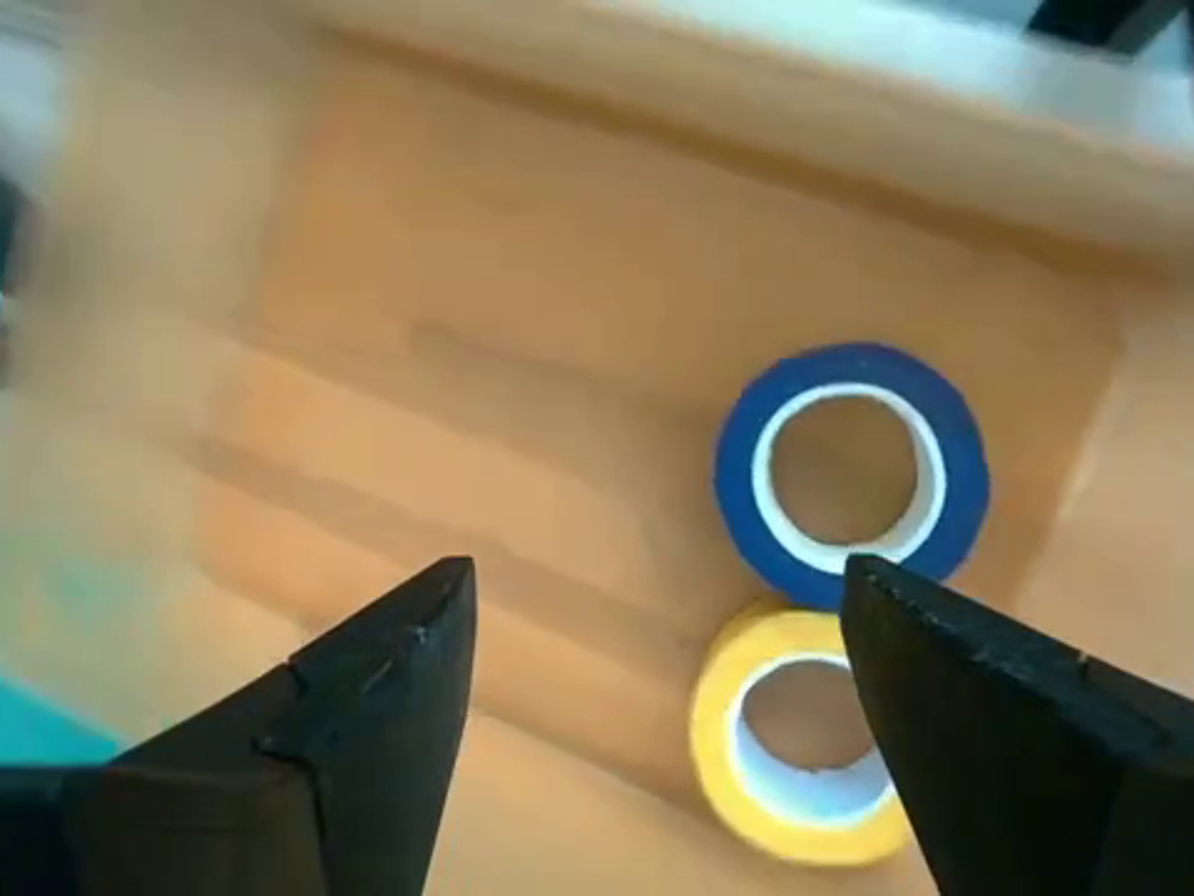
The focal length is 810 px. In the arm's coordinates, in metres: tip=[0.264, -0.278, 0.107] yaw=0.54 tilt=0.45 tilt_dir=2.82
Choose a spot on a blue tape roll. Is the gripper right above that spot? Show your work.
Blue tape roll: at (859, 369)
Spot straight below the gripper: (747, 519)
Gap right in the picture ≈ 0.025 m
Gap up in the picture ≈ 0.035 m
Picture right, in the arm's axes = (cos(yaw), sin(yaw)) = (cos(0.54), sin(0.54)) = (0.858, 0.514)
Picture up, in the arm's axes = (-sin(yaw), cos(yaw)) = (-0.514, 0.858)
Move = gap right × picture right + gap up × picture up = 0.025 × (0.858, 0.514) + 0.035 × (-0.514, 0.858) = (0.003, 0.043) m
Goal = tip + move = (0.264, -0.278) + (0.003, 0.043) = (0.267, -0.235) m
Distance to move = √(0.003² + 0.043²) = 0.043 m
Lined up (within 0.02 m)? 0.043 ≥ 0.02, so no
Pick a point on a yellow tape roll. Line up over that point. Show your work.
Yellow tape roll: at (819, 817)
Spot straight below the gripper: (747, 519)
Gap right in the picture ≈ 0.017 m
Gap up in the picture ≈ -0.072 m
Picture right, in the arm's axes = (cos(yaw), sin(yaw)) = (cos(0.54), sin(0.54)) = (0.858, 0.514)
Picture up, in the arm's axes = (-sin(yaw), cos(yaw)) = (-0.514, 0.858)
Move = gap right × picture right + gap up × picture up = 0.017 × (0.858, 0.514) + (-0.072) × (-0.514, 0.858) = (0.052, -0.053) m
Goal = tip + move = (0.264, -0.278) + (0.052, -0.053) = (0.316, -0.331) m
Distance to move = √(0.052² + (-0.053)²) = 0.074 m
Lined up already (within 0.02 m)? 0.074 ≥ 0.02, so no
